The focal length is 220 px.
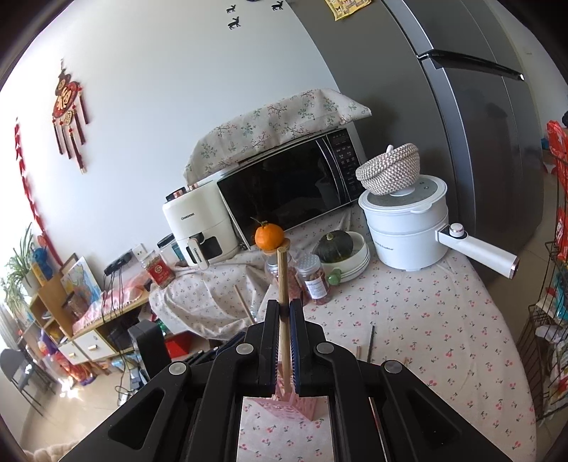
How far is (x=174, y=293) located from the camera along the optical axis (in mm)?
766

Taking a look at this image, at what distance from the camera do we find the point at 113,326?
83.4 cm

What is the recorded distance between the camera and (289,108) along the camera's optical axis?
0.539m

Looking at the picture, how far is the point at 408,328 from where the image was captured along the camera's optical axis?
364 mm

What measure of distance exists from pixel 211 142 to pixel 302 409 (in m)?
0.663

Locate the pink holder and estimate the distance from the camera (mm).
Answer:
(284, 406), 243 mm

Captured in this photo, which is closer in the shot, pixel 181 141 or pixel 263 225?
pixel 263 225

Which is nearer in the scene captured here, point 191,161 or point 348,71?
point 191,161

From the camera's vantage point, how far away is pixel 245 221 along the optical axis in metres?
0.680

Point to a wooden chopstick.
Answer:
(282, 284)

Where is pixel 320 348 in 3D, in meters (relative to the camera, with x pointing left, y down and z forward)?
(-0.013, 0.038, 0.078)

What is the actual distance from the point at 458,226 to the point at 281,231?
452mm

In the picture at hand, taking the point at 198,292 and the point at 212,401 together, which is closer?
the point at 212,401

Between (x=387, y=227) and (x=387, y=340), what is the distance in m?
0.242

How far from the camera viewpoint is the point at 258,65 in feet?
2.378

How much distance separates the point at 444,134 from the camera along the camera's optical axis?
15.85 inches

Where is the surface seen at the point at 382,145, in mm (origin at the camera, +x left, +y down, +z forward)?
(-384, -415, 736)

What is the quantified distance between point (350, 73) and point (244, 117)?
0.491m

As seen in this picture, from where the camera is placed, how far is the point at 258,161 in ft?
2.000
